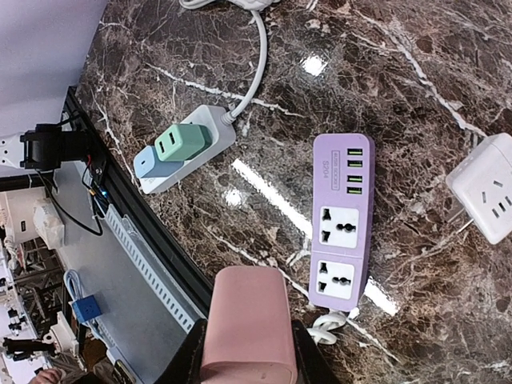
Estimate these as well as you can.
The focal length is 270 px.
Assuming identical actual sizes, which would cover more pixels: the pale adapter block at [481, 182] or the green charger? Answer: the pale adapter block
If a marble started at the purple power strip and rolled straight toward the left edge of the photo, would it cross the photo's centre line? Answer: yes
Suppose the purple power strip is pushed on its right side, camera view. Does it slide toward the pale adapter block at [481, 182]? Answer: no
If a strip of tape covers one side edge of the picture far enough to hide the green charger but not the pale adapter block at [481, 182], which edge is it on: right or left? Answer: left
